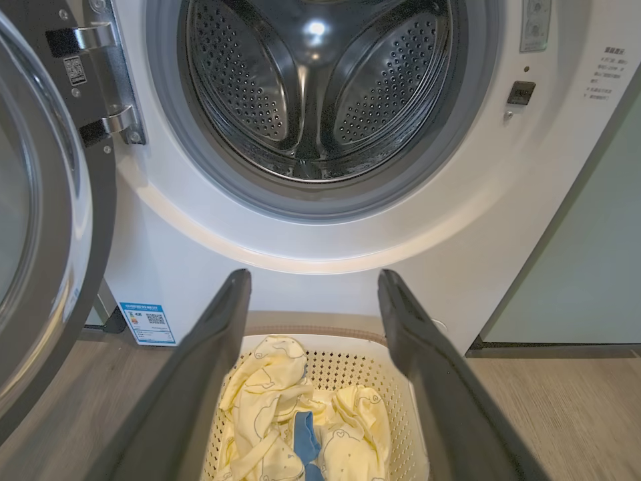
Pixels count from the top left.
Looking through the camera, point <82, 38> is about 25.1 cm away.
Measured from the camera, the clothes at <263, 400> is 43.2 cm away.
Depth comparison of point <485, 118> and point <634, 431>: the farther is point <634, 431>.
